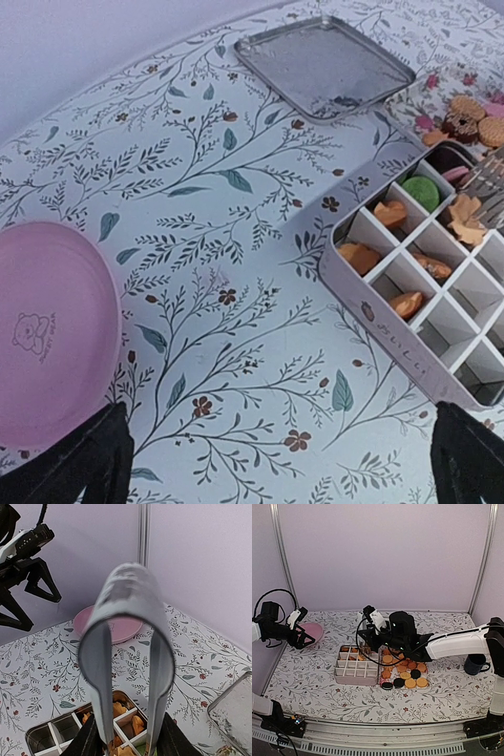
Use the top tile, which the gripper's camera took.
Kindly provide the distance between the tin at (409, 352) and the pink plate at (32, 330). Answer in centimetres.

About 31.0 centimetres.

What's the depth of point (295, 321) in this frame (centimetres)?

About 28.0 centimetres.

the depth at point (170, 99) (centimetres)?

About 38.8 centimetres.

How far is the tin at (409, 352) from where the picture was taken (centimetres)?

About 23.3 centimetres.

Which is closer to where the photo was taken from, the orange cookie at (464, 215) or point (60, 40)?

The orange cookie at (464, 215).

